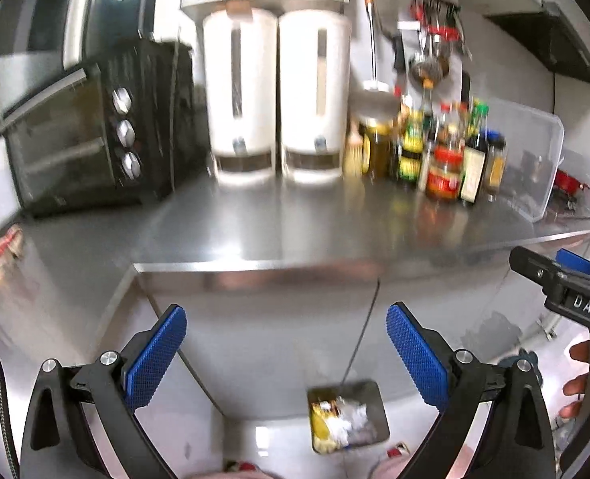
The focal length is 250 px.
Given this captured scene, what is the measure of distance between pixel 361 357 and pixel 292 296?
0.28 metres

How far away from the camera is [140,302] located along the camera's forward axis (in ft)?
0.95

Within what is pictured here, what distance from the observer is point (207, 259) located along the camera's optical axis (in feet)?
1.02

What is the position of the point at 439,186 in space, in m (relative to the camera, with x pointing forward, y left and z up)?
(0.472, -0.323, 0.116)

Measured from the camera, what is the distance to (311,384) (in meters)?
0.57

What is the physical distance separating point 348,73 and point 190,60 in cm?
41.5

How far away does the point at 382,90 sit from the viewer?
1.521ft

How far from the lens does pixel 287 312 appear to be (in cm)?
39.0

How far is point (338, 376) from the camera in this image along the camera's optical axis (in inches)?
21.93

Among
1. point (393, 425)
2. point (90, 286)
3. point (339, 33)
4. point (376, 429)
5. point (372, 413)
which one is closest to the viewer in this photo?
point (90, 286)

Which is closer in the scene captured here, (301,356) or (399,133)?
(301,356)

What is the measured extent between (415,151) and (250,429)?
3.430 feet

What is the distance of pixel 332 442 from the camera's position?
0.50m

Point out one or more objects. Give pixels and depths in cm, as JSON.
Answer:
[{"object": "brushed steel counter", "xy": [288, 227], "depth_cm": 38.6}, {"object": "rectangular metal trash bin", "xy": [376, 391], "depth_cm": 55.2}]

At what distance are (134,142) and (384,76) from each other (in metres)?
0.68

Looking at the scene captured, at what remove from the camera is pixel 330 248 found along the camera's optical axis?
340 millimetres

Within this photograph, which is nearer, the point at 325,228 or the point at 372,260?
the point at 372,260

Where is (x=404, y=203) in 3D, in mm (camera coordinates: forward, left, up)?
(478, -231, 75)
